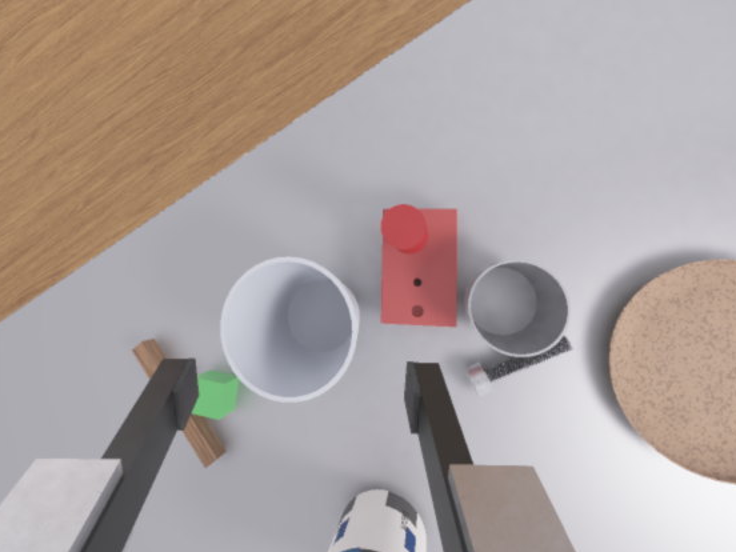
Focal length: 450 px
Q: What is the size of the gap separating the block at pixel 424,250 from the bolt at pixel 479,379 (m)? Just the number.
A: 0.03
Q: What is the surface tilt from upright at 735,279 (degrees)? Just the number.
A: 66
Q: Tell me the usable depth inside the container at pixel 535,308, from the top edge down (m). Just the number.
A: 0.07
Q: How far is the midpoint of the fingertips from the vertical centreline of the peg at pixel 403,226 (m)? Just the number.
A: 0.06
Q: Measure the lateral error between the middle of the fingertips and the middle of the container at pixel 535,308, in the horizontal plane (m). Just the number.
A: 0.09
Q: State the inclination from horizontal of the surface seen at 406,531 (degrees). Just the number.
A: 90
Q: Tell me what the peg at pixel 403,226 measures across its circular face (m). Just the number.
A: 0.03
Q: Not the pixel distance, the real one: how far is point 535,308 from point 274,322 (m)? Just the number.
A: 0.20
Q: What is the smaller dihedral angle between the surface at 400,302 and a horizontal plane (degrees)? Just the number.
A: 0
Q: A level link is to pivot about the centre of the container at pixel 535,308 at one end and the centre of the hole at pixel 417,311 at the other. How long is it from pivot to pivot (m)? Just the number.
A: 0.06
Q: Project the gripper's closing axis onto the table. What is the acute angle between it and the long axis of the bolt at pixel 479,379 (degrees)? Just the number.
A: 26
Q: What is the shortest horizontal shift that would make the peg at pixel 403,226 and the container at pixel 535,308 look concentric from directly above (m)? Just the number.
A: 0.08
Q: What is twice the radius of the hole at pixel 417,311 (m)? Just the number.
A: 0.01
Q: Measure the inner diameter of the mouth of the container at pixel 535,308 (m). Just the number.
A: 0.06
